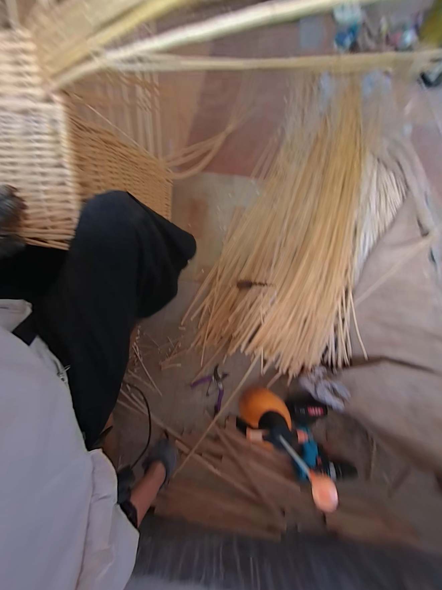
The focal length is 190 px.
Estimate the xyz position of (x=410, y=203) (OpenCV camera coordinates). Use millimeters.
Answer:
(739, -356, 732)

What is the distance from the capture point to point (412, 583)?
1.405 ft

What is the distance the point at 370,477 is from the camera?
1.885ft

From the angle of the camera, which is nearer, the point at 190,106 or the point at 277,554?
the point at 277,554

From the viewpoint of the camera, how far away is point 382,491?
0.546 m

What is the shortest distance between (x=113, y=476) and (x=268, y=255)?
2.339ft

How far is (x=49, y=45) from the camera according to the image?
0.826 ft

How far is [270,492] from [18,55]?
1.073 m

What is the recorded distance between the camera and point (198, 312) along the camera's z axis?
733mm

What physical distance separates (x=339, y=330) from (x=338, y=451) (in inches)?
15.23

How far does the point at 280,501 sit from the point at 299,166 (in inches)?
49.70

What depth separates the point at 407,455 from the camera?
0.481 metres

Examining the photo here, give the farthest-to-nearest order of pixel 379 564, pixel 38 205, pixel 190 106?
pixel 190 106
pixel 379 564
pixel 38 205

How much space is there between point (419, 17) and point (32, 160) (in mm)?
2041

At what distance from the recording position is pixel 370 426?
504 mm

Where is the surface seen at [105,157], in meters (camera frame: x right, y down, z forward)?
(-0.237, -0.284, 0.388)

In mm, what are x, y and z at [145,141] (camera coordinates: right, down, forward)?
(-288, -584, 718)

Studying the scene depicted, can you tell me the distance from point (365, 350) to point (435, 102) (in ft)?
5.165

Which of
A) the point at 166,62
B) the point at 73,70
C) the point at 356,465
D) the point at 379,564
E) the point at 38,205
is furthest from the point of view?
the point at 356,465

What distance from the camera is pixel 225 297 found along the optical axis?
74.3 centimetres

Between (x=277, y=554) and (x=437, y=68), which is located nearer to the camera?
(x=277, y=554)

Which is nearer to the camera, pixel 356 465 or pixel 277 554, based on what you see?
pixel 277 554

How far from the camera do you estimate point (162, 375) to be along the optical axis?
26.43 inches
